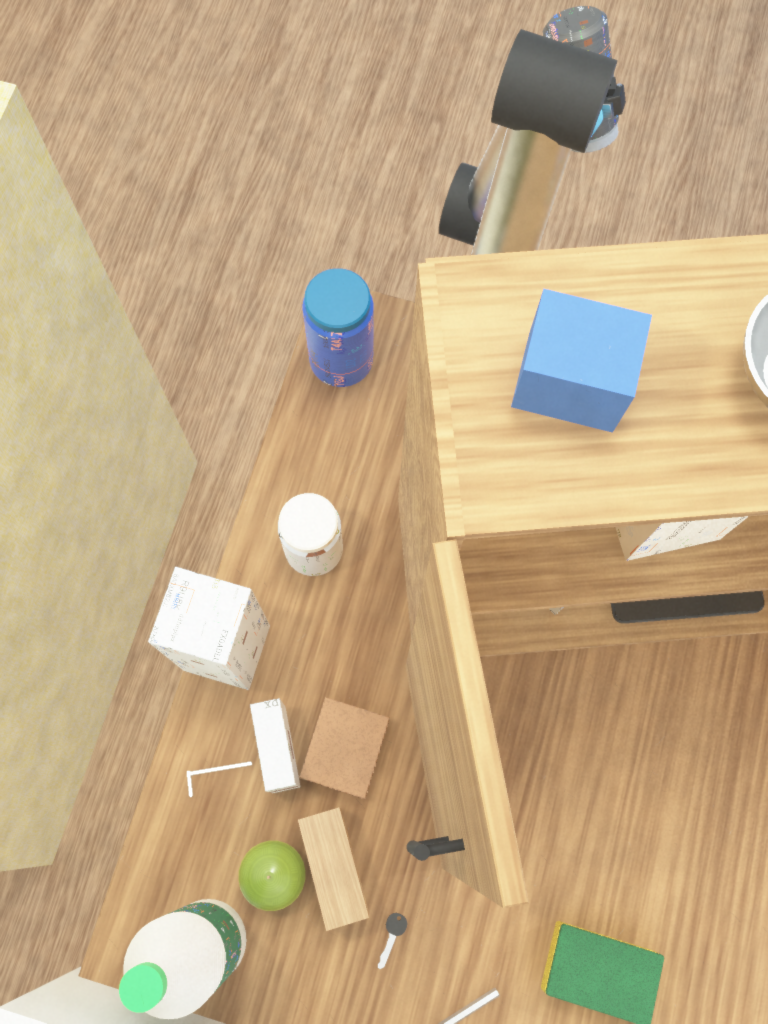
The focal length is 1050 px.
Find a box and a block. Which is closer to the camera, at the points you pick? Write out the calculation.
Box: pixel (344, 748), depth ≈ 103.3 cm
Block: pixel (581, 360), depth ≈ 57.9 cm
Compare the depths: 57.9 < 103.3
Closer to the camera: block
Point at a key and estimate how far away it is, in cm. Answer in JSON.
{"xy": [394, 931], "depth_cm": 100.9}
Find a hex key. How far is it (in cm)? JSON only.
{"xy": [212, 770], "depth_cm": 104.9}
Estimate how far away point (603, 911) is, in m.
1.019
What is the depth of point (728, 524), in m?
0.808
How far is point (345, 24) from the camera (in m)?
2.441
